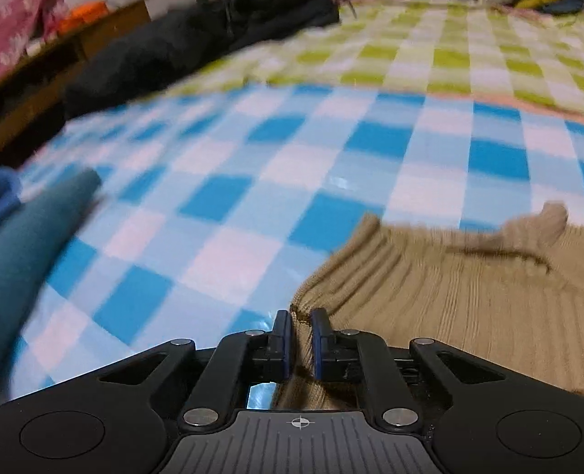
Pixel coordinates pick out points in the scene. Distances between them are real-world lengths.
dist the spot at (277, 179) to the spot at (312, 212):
5.3 centimetres.
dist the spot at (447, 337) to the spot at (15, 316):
33.0 centimetres.
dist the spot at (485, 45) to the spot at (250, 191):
48.7 centimetres.
